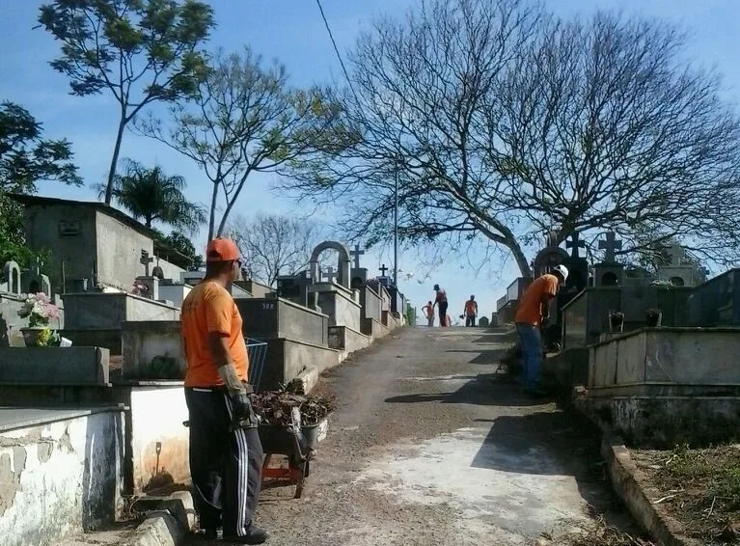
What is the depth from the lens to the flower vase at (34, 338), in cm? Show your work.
Edges: (21, 331), (51, 331)
Actual size across the view ≈ 30.5 cm
Apparent size = 51 - 21 = 30 px
Focal length ≈ 820 px
Distance = focal length × actual size / apparent size = 820 × 30.5 / 30 = 833.7 cm
